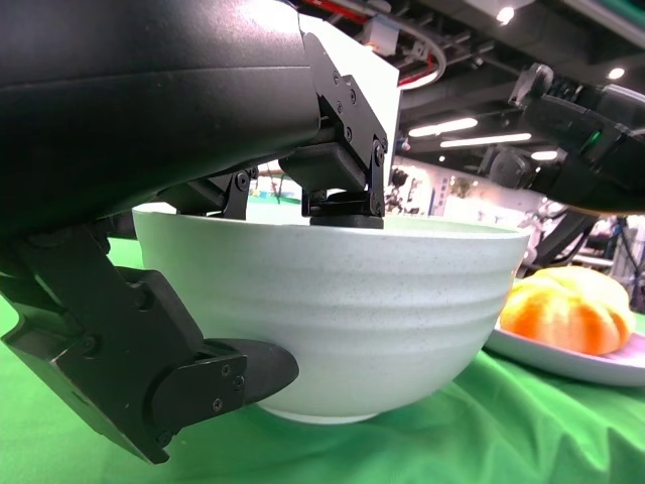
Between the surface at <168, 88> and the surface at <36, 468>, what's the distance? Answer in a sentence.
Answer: The distance of the surface at <168, 88> from the surface at <36, 468> is about 152 mm.
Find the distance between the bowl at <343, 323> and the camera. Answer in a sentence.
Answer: The distance from the camera to the bowl at <343, 323> is 103 mm.
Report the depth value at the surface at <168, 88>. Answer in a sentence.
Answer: The distance from the camera to the surface at <168, 88> comes out to 52 mm.
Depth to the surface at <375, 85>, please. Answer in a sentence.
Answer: From the look of it, the surface at <375, 85> is 2451 mm from the camera.
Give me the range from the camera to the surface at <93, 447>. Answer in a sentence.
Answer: In camera coordinates, the surface at <93, 447> has a depth of 149 mm.
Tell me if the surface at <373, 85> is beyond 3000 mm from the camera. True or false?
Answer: false
